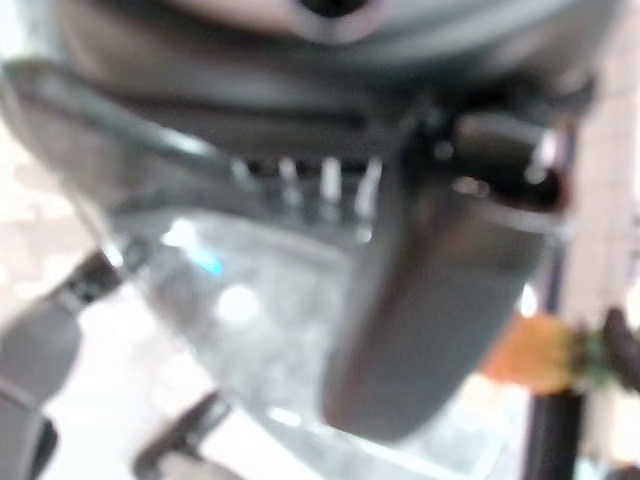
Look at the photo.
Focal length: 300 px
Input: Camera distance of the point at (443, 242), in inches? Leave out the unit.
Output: 2.1
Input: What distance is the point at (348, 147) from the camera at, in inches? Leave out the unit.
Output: 2.6
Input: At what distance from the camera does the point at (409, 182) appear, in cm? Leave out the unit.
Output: 5.8
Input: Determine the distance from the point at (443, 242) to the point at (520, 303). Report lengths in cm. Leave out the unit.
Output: 2.0
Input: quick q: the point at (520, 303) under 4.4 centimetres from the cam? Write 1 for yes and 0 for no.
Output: 0
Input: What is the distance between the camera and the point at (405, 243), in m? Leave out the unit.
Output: 0.056
